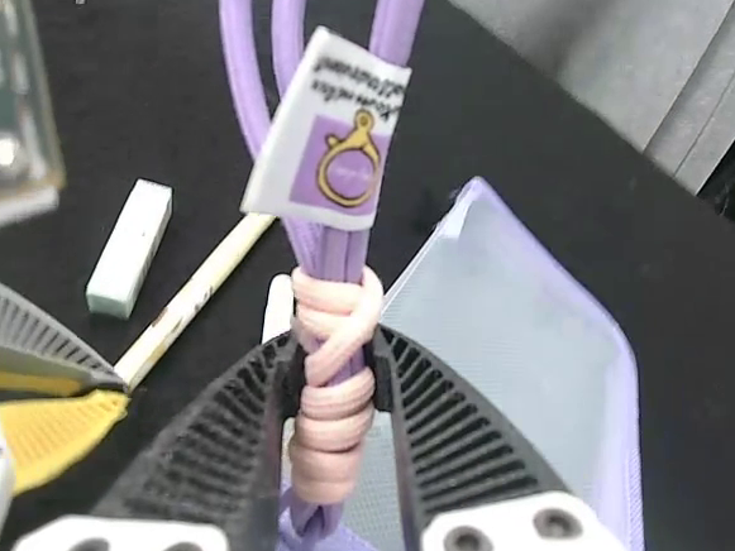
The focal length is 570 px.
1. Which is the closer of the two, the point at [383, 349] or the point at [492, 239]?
point at [383, 349]
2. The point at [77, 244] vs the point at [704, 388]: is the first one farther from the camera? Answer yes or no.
no
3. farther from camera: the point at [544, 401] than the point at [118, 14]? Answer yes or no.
no
